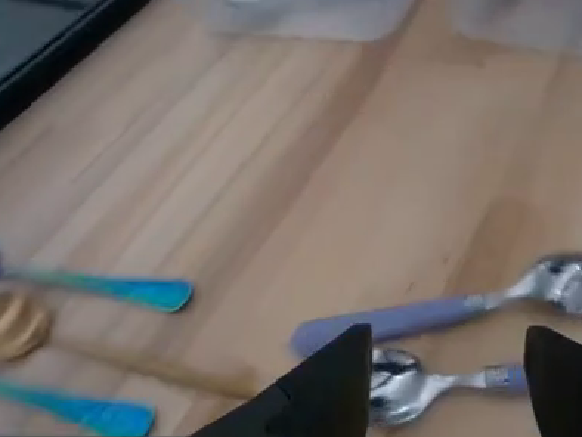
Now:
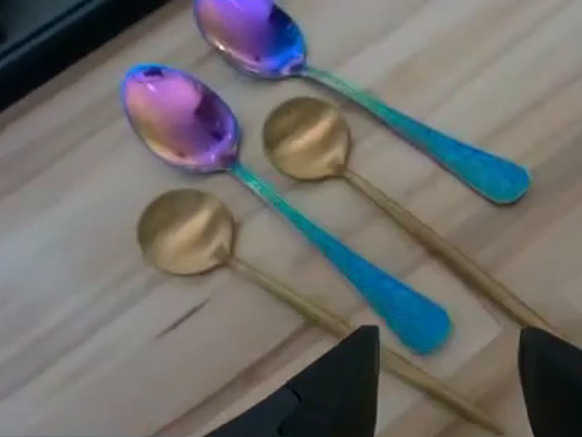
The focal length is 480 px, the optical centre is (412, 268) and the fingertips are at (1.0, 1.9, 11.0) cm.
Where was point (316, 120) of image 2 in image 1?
[3, 310]
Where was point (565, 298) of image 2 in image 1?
[233, 356]
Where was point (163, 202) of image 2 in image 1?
out of view
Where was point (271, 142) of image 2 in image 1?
out of view
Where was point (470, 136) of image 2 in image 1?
[143, 274]
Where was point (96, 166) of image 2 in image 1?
out of view
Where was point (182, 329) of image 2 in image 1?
out of view
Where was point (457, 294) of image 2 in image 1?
[153, 391]
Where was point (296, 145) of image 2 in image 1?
out of view
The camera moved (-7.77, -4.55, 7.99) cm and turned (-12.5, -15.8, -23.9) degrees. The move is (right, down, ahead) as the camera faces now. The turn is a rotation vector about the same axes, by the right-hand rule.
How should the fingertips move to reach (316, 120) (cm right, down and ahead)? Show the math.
In image 1: (3, 310)
Lens distortion: too large to triangulate
Depth ≈ 20.9 cm
Right of the camera = (x - centre x) × depth / focal length = (316 - 412) × 20.9 / 480 = -4.2 cm
Down from the camera = (y - centre y) × depth / focal length = (120 - 268) × 20.9 / 480 = -6.4 cm
From the fingertips = (right, down, depth) - fingertips = (-4.2, -6.4, 20.9) - (1.0, 1.9, 11.0) = (-5.2, -8.3, 9.9) cm
Between the fingers? no
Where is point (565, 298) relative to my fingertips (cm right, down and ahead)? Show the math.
In image 1: (233, 356)
Lens distortion: small
With the camera's turn undone = (233, 356) rotated by (12.5, 15.8, 23.9) degrees = (372, 202)
Shift in x = 372 - 565 = -193 px
Pixels from centre = 372 - 412 = -40 px
Depth = (focal length × move right - pixels from centre × move ahead) / shift = (480 × (-7.77) - (-40) × 7.99) / (-193) = (-3729.6 - (-319.6)) / (-193) = -3410 / (-193) = 17.7 cm
Right of the camera = (x - centre x) × depth / focal length = (565 - 412) × 17.7 / 480 = 5.6 cm
Down from the camera = (y - centre y) × depth / focal length = (298 - 268) × 17.7 / 480 = 1.1 cm
From the fingertips = (right, down, depth) - fingertips = (5.6, 1.1, 17.7) - (1.0, 1.9, 11.0) = (4.6, -0.8, 6.7) cm
Between the fingers? no
